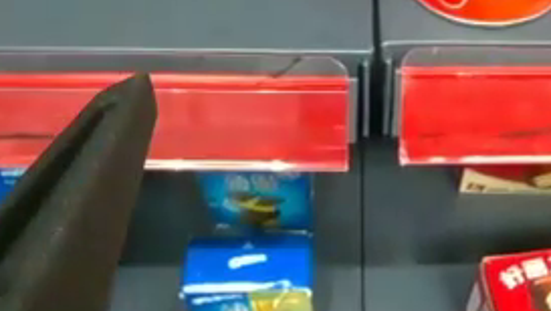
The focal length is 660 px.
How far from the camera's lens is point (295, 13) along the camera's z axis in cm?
24.9

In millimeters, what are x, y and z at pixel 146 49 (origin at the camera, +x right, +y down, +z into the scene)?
(-46, -39, 249)

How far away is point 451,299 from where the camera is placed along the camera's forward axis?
1.871ft

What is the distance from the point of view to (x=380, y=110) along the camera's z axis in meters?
0.247

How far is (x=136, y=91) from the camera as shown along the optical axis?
118 millimetres

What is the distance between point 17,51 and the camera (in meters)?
0.256

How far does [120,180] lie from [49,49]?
16.2cm

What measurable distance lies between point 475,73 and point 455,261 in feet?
1.294

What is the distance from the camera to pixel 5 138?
0.266 metres

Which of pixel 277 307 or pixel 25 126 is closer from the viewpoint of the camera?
pixel 25 126

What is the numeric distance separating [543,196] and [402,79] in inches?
17.25

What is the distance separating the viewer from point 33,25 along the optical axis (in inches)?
10.35

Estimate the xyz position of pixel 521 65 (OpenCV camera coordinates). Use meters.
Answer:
(0.088, -0.032, 0.226)

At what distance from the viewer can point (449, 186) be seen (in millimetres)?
629

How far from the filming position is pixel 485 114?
234mm

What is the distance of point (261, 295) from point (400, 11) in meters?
0.289

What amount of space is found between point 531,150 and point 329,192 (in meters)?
0.408

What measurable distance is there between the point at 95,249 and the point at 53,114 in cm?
16.8

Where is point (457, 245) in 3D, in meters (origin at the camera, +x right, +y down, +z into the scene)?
(0.168, 0.083, 0.597)

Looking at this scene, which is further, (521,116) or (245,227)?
(245,227)
